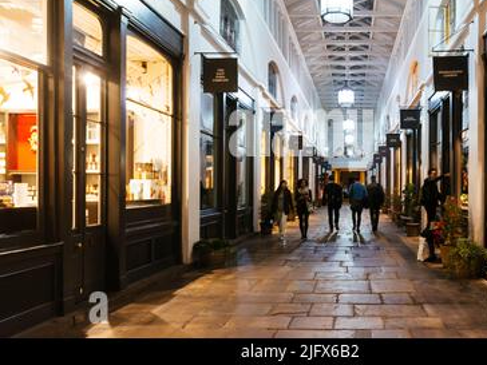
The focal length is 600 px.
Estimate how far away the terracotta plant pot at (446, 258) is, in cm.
950.4
